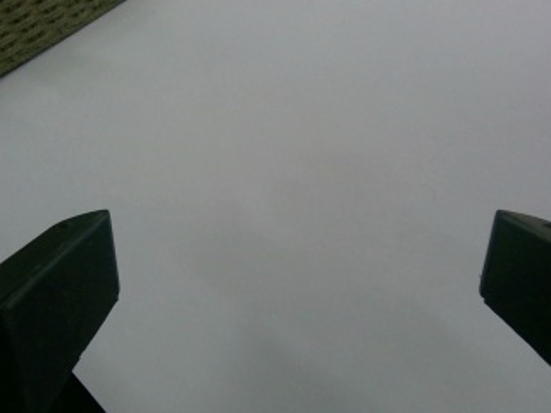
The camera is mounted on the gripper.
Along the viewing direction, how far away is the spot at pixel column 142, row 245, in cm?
roughly 23 centimetres
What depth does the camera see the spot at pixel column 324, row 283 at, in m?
roughly 0.20 metres
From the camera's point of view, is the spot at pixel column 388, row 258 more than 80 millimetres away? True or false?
true
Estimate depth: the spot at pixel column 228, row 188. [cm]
roughly 25 centimetres
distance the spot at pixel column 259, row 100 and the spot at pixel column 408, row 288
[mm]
roughly 176 millimetres
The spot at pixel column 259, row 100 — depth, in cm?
roughly 29 centimetres
